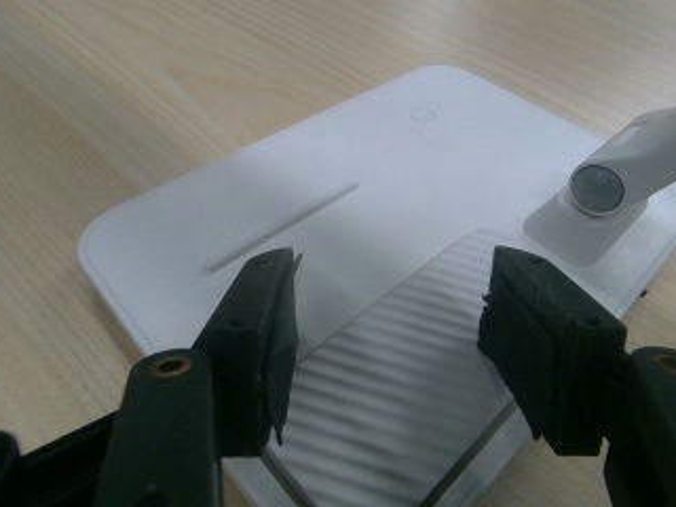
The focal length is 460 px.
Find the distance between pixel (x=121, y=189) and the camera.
15.8 cm
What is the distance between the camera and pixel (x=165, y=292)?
11.9 cm
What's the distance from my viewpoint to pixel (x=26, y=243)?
14.1 cm
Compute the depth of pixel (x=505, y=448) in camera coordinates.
9.4 cm
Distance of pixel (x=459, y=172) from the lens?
15.5 cm
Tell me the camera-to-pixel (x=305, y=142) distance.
16.2 cm
